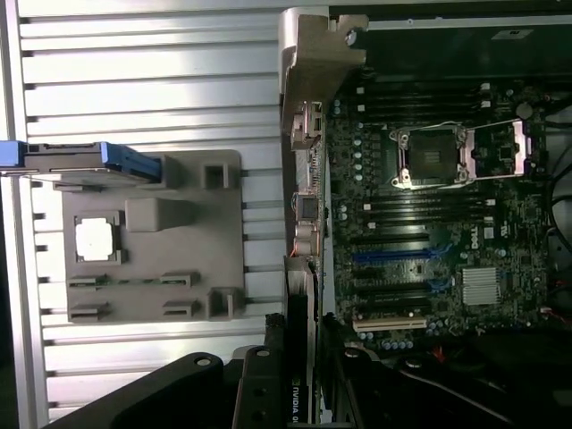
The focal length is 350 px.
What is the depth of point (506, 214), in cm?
42.6
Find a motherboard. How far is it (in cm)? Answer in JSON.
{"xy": [440, 218], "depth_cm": 42.3}
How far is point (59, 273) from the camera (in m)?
0.439
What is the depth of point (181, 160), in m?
0.431
